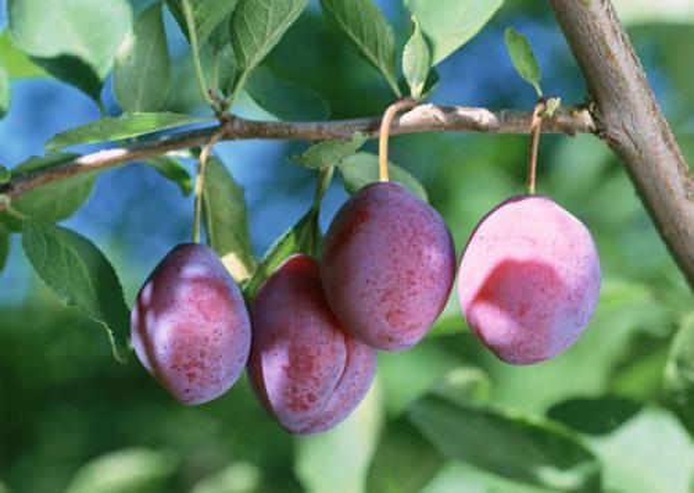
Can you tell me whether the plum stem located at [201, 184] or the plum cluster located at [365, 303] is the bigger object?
the plum cluster

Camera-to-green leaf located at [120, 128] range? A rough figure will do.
approx. 0.43 m

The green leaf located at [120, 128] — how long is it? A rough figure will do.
approx. 0.04 m

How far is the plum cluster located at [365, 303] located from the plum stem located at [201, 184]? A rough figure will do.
approx. 0.07 m

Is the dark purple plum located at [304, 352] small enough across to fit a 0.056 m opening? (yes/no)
yes

